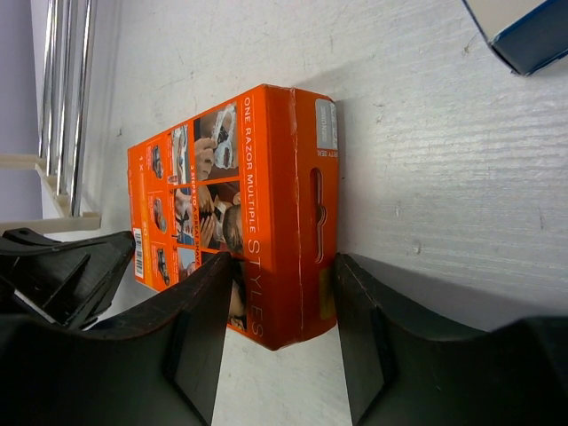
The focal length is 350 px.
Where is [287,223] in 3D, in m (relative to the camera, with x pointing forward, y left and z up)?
(0.129, -0.002, -0.004)

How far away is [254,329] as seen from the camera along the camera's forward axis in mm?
138

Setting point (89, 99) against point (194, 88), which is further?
point (89, 99)

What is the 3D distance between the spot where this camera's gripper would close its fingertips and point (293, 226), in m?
0.024

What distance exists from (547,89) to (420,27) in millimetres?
47

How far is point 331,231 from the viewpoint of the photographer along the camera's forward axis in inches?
5.62

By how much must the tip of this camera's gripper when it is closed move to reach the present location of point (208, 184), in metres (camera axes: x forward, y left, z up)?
(0.012, 0.031, 0.031)

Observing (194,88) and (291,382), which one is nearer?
(291,382)

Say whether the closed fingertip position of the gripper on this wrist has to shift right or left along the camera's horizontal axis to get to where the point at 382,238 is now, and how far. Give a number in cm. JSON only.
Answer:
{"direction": "right", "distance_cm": 4.2}

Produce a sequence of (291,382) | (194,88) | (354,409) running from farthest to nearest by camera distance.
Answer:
(194,88)
(291,382)
(354,409)

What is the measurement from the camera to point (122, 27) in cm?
31.8

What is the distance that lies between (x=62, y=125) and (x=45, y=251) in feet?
0.812

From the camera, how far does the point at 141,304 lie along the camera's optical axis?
0.295 ft

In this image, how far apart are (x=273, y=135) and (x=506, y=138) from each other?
0.244 ft

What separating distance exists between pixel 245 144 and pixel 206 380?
0.083 metres

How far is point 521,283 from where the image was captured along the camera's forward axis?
104 mm

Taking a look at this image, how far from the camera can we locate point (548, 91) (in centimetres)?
9.7

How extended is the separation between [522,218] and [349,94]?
3.12 inches

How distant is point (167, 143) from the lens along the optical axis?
199mm

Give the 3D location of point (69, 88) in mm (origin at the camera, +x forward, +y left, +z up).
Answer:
(439, 270, 157)

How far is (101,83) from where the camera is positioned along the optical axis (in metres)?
0.365

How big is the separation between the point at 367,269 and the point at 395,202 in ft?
0.098

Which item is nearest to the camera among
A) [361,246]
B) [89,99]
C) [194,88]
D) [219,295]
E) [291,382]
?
[219,295]

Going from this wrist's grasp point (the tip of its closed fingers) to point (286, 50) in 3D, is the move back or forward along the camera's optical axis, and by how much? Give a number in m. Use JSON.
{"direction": "forward", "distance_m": 0.021}

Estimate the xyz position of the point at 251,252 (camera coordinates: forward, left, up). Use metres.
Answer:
(0.136, 0.012, -0.016)

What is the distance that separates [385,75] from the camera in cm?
13.3

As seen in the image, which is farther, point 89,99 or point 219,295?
point 89,99
